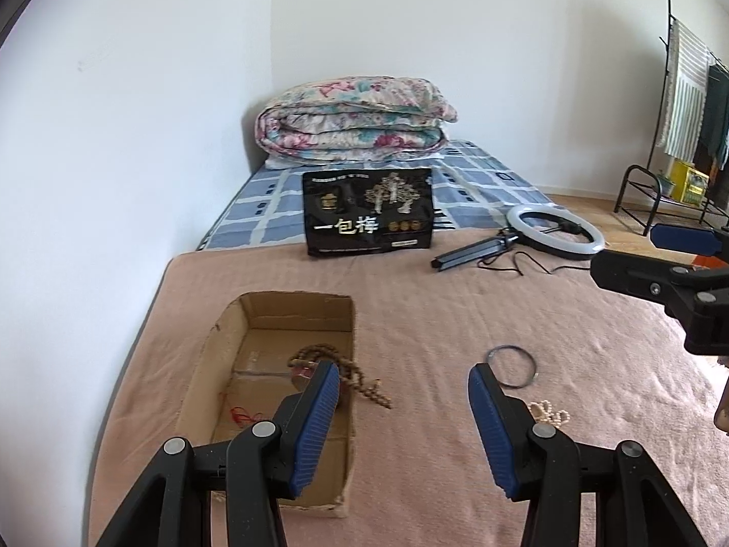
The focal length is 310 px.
Measured against the black snack bag at x=353, y=210, the clothes rack at x=650, y=187 falls to the right in the image.
Taking the clothes rack at x=650, y=187 as reference, the cardboard box at x=248, y=348 appears on the left side in the photo.
With the black snack bag at x=353, y=210 as reference, camera depth of the clothes rack at x=650, y=187: farther.
Distance to the camera of the cardboard box at x=248, y=348, compared with the clothes rack at x=650, y=187: closer.
Along the image's vertical axis, the clothes rack at x=650, y=187 is displaced from the cardboard box at x=248, y=348 in this direction: up.
Toward the cardboard box at x=248, y=348, the black snack bag at x=353, y=210 must move in the image in this vertical direction: down.
